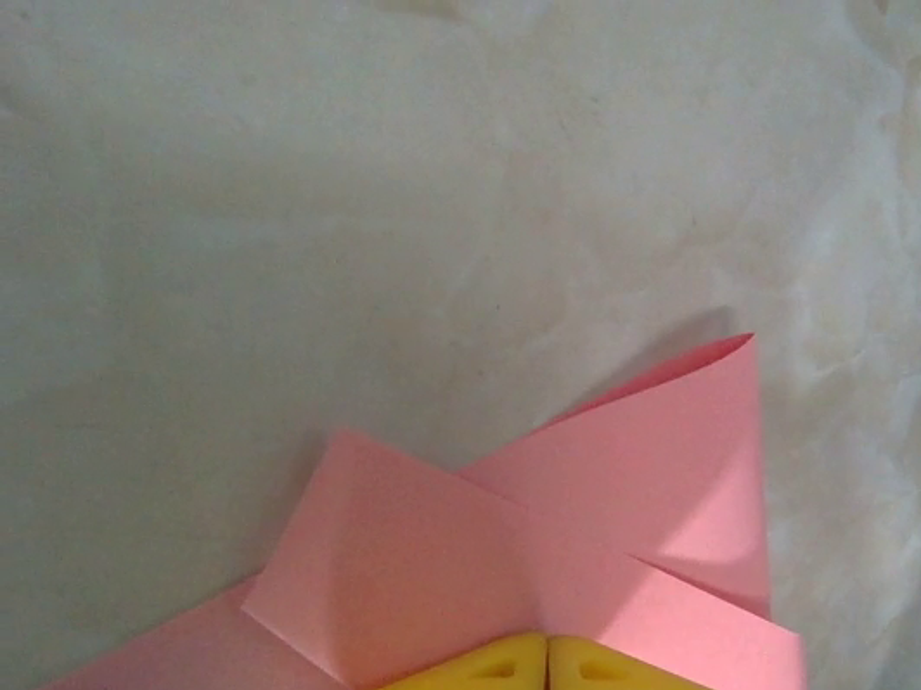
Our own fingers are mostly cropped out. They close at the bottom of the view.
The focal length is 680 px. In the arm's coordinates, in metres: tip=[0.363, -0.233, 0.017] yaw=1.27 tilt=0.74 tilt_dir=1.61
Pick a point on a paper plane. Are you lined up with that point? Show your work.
Paper plane: pixel (606, 502)
Where the gripper would land if it went straight down: (539, 662)
Error right in the picture ≈ 0.010 m
Error up in the picture ≈ 0.022 m
Picture right, in the arm's axes = (cos(yaw), sin(yaw)) = (cos(1.27), sin(1.27)) = (0.296, 0.955)
Picture up, in the arm's axes = (-sin(yaw), cos(yaw)) = (-0.955, 0.296)
Move = error right × picture right + error up × picture up = 0.010 × (0.296, 0.955) + 0.022 × (-0.955, 0.296) = (-0.018, 0.016) m
New position = tip + move = (0.363, -0.233) + (-0.018, 0.016) = (0.345, -0.217) m
Distance to move = √((-0.018)² + 0.016²) = 0.024 m
Lined up (within 0.02 m)? 0.024 ≥ 0.02, so no
